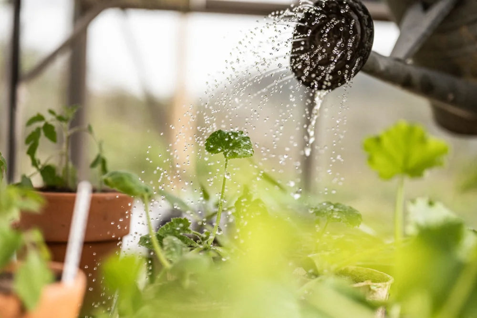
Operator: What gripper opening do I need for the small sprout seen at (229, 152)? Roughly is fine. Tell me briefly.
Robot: Maybe 46 mm.
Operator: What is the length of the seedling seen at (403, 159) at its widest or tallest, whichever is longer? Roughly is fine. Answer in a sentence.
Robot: I make the seedling seen at (403, 159) about 86 mm.
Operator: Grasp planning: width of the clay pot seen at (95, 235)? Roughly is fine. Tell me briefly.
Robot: Close to 105 mm.
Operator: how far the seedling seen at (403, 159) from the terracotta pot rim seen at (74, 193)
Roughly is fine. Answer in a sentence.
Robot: It's about 407 mm.
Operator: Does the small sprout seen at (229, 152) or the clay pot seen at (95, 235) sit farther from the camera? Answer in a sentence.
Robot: The farther one is the clay pot.
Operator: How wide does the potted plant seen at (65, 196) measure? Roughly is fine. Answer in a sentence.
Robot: My estimate is 128 mm.
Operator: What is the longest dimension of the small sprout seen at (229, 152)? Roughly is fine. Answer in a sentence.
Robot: It measures roughly 115 mm.
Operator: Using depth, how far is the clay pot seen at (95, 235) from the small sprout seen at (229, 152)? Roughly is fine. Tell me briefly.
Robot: Looks like 207 mm.
